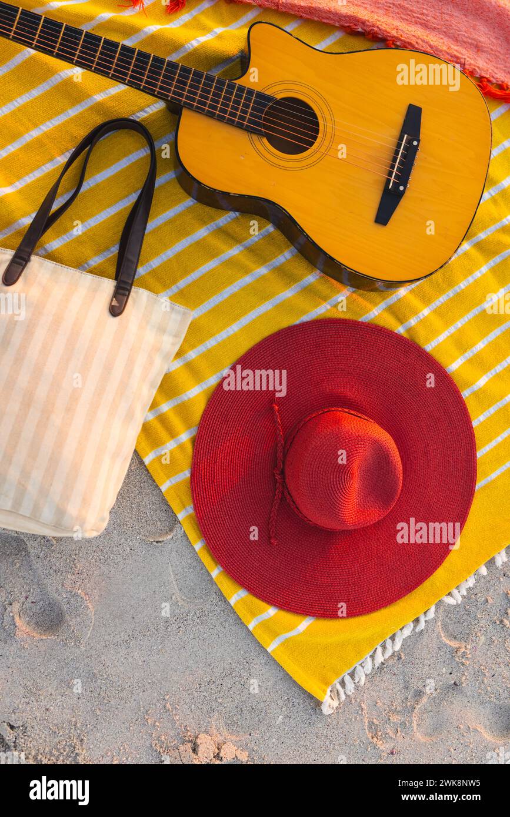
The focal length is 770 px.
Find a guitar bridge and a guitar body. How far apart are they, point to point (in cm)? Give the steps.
Guitar bridge: at (400, 165), depth: about 113.4 cm
Guitar body: at (348, 157), depth: about 113.6 cm
Offset in the image plane: about 7.7 cm
Depth offset = 113.6 - 113.4 = 0.2 cm
Straight-line distance = sqrt(offset in the image plane^2 + depth offset^2) = sqrt(7.7^2 + 0.2^2) = 7.7 cm
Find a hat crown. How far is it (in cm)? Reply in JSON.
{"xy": [341, 471], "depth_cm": 109.4}
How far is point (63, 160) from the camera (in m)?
1.22
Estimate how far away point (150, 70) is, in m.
1.10
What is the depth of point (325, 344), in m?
1.23
